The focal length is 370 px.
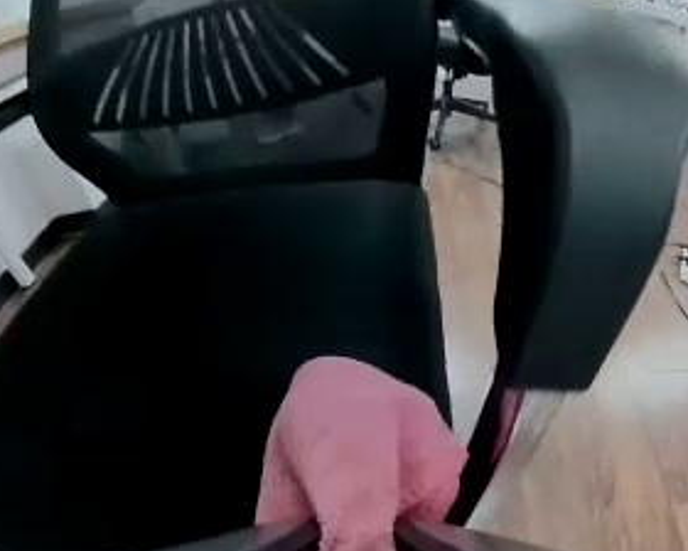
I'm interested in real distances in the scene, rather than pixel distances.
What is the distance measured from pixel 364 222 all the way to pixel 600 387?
663 mm

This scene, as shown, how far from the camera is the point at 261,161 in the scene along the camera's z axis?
1.492 ft

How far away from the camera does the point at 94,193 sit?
1.446m

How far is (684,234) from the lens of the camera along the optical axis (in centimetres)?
104.9

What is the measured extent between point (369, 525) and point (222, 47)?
0.443 meters

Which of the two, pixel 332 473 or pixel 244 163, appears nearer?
pixel 332 473

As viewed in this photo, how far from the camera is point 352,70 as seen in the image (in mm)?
346

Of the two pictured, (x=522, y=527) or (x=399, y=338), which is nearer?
(x=399, y=338)

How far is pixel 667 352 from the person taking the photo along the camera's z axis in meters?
0.698

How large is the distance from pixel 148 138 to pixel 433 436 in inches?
18.93

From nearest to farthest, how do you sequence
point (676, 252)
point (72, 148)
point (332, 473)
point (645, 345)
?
point (332, 473), point (72, 148), point (645, 345), point (676, 252)

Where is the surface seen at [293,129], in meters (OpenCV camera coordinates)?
(-0.057, -0.165, 0.413)

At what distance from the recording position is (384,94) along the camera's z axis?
1.158 ft

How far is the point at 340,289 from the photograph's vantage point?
325 mm

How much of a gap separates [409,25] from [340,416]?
1.088ft

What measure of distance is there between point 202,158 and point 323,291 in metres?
0.265

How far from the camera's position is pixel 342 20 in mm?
323

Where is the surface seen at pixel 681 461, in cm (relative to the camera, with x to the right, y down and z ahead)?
(66.3, 34.0, 50.2)

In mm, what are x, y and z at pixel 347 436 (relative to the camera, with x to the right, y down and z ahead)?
(1, 48, 105)

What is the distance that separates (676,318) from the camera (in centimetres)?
77.3

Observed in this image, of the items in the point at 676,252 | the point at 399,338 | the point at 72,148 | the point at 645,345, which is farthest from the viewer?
the point at 676,252
